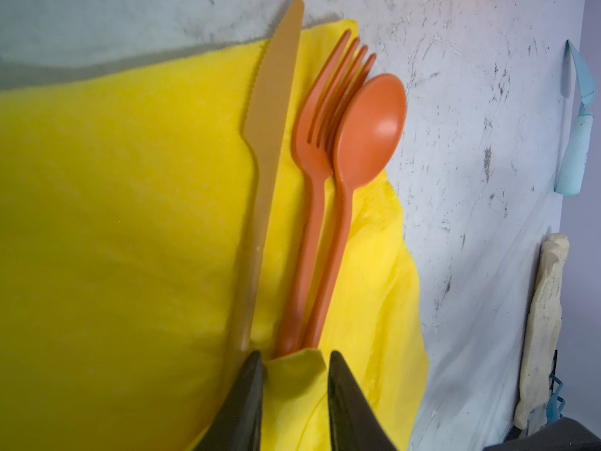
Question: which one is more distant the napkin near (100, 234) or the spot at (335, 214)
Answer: The spot at (335, 214)

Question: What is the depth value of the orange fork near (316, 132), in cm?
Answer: About 9.6 cm

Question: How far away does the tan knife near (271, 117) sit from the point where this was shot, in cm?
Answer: About 8.6 cm

